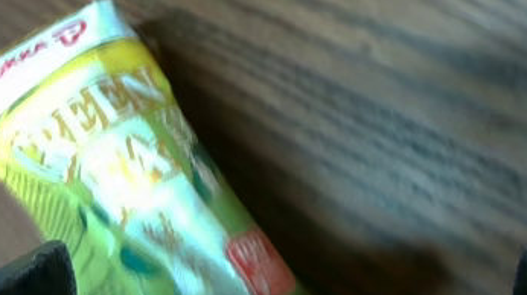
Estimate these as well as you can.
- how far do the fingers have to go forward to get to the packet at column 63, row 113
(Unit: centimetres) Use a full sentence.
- The forward distance from the fingertips along the gripper's axis to the packet at column 63, row 113 is 3.3 centimetres.
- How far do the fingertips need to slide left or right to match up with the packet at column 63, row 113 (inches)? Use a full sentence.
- The TCP must translate sideways to align with the packet at column 63, row 113, by 2.2 inches left.
